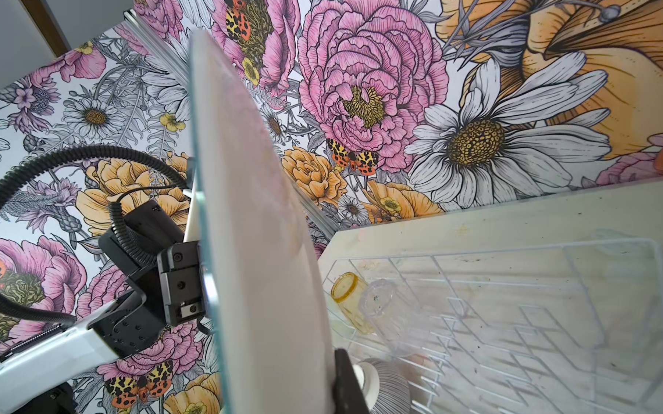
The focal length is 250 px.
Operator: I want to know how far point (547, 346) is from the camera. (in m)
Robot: approximately 0.297 m
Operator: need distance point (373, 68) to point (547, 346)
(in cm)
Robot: approximately 47.2 cm
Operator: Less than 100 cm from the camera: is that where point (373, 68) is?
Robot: yes
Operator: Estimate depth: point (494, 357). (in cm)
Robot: approximately 32.3 cm
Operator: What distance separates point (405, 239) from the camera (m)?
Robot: approximately 0.631 m
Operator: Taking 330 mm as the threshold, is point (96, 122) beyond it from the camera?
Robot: yes
